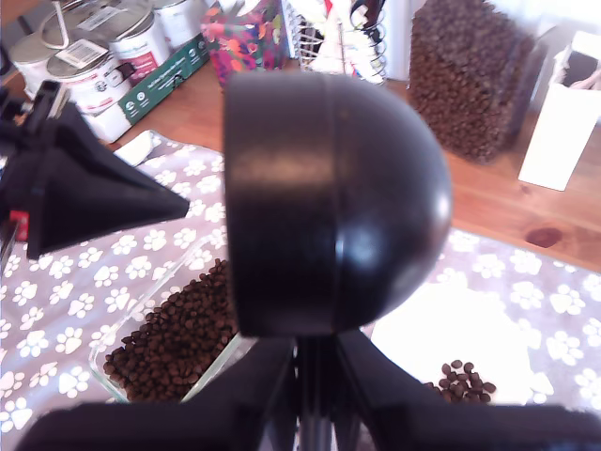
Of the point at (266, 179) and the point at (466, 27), the point at (466, 27) is lower.
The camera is 43.6 cm above the table.
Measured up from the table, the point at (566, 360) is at 0.0 cm.
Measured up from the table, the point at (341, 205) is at 38.9 cm.
